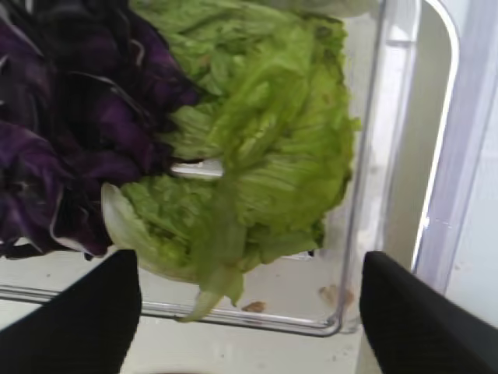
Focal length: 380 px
Q: left or right of the jaws: the purple cabbage near (71,117)
A) right
B) left
A: B
Q: does the lettuce near (257,149) fall within 3 cm of gripper tips
A) No
B) Yes
A: A
Q: What's the image-vertical offset of the purple cabbage near (71,117) from the gripper's line in the wrist camera?
A) down 4 cm
B) up 4 cm
A: B
Q: How far forward along the gripper's axis does the purple cabbage near (71,117) sit relative to the gripper's fingertips?
A) 12 cm
B) 6 cm
A: B
